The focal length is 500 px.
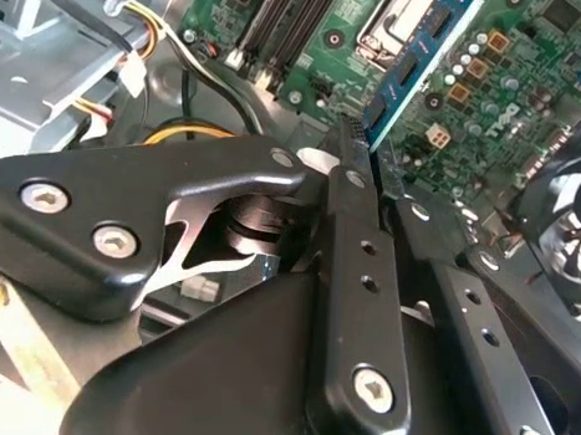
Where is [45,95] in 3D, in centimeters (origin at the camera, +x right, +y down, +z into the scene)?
(-8.9, -4.5, 18.1)

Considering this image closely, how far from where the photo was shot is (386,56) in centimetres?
28.4

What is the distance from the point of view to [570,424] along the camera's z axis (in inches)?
3.57

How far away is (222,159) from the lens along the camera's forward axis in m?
0.105

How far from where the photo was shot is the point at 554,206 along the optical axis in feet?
0.860

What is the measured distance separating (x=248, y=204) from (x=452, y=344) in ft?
0.176

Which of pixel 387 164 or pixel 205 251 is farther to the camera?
pixel 387 164

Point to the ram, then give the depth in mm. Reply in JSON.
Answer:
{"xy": [439, 30], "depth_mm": 145}

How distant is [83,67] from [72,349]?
0.167 meters

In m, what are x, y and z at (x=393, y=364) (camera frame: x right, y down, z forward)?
(0.015, 0.021, 0.072)

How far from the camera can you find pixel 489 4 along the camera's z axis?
0.878ft

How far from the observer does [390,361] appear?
0.072m

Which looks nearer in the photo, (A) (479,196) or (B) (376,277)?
(B) (376,277)

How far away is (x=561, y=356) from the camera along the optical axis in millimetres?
97

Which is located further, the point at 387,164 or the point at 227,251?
the point at 387,164

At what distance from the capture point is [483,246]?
12.6cm

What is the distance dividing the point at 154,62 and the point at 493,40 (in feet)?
0.677

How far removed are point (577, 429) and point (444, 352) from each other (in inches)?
1.16
